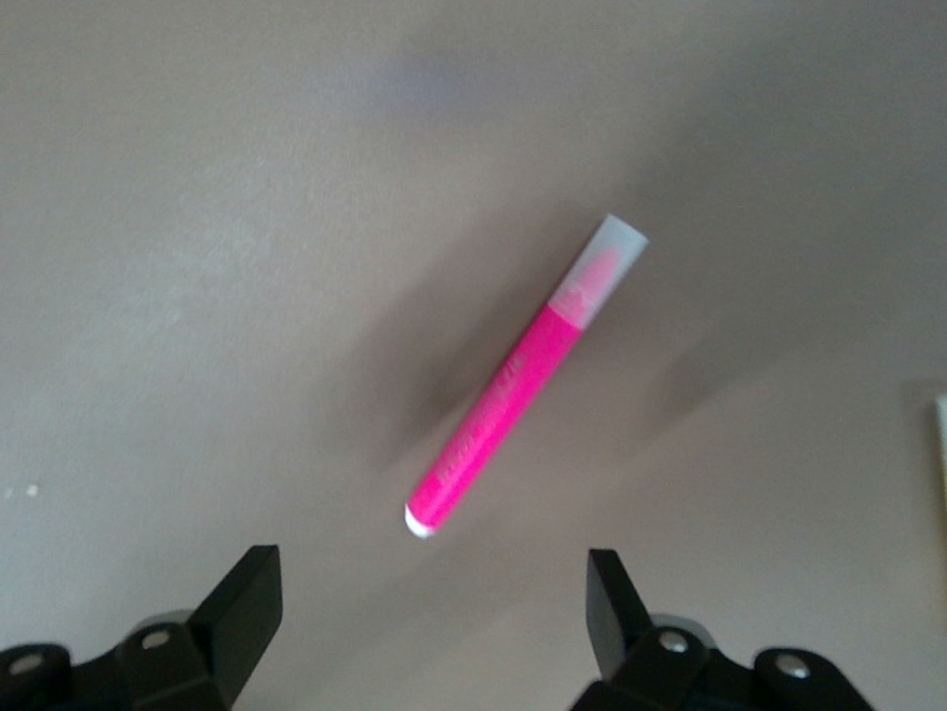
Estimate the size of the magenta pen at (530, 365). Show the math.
Physical span: about 13.7 cm
Opposite edges: (413, 531), (629, 227)
Apparent span = sqrt((629 - 413)^2 + (531 - 227)^2) = 373 px
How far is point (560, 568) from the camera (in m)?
0.233
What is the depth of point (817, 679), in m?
0.095
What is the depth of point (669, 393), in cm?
20.8
